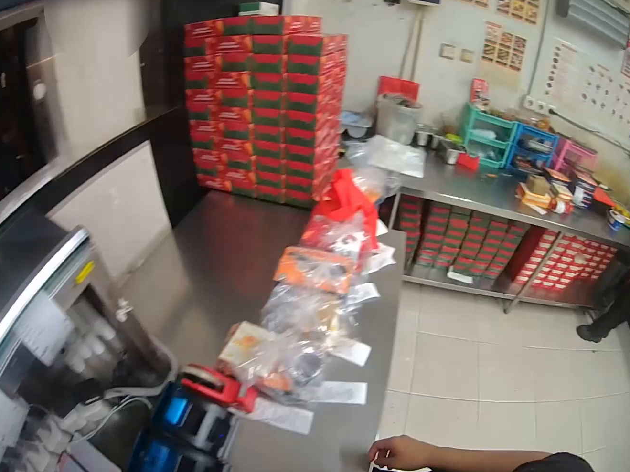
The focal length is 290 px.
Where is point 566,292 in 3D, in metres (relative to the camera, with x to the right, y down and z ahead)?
(1.767, 0.448, 1.489)

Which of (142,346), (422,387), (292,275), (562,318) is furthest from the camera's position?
(562,318)

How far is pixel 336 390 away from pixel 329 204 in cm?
50.0

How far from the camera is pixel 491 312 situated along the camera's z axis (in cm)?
161.4

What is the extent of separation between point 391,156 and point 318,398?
45.23 inches

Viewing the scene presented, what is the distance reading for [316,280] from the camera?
661 millimetres

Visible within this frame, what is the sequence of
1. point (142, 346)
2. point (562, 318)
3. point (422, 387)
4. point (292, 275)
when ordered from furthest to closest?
point (562, 318), point (422, 387), point (292, 275), point (142, 346)

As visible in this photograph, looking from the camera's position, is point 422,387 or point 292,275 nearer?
point 292,275

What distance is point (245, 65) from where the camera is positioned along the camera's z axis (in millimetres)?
802

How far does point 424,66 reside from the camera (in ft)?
4.669

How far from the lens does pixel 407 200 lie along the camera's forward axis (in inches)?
56.86

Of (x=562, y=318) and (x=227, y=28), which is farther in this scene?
(x=562, y=318)

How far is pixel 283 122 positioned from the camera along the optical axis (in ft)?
2.976

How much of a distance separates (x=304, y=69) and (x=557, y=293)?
2.087 metres

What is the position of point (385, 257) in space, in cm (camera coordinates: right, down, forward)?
(22.2, 7.1, 91.7)

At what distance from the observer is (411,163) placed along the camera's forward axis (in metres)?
1.366

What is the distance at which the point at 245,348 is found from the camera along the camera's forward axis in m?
0.578

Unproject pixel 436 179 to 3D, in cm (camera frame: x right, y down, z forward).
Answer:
(64.6, -29.6, 144.8)

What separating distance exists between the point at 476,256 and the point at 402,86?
1121mm

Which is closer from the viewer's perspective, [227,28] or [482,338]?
[227,28]

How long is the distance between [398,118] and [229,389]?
1481 mm

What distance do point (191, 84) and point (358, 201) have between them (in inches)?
28.41

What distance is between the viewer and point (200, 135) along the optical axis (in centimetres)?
101.5
